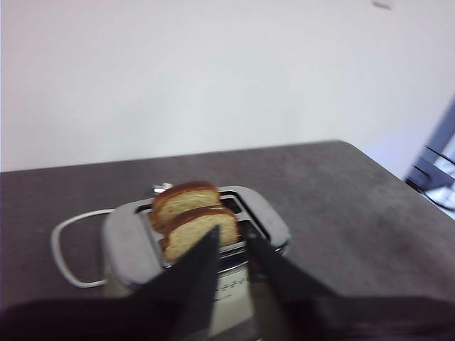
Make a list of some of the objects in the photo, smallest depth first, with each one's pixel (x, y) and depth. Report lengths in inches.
bread slice: [182, 233]; 14.4 in
silver toaster: [134, 256]; 15.1 in
bread slice: [168, 204]; 17.0 in

